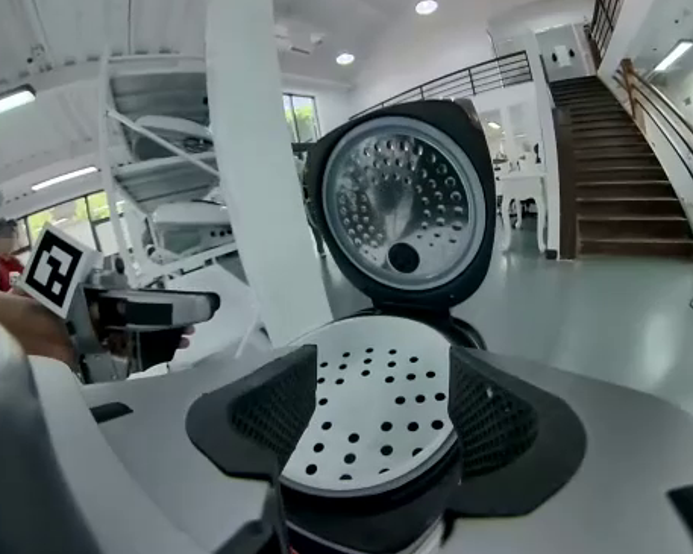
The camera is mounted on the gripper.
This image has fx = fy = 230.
Depth-wise, which is further back, the lid near (405,213) or the point at (331,210)?
the point at (331,210)
how far away is the tray near (369,419) from the camera in this shot
(Unit: millimeters)
approx. 226 mm
distance from camera to the point at (522,299) in millimeters?
approx. 1357 mm
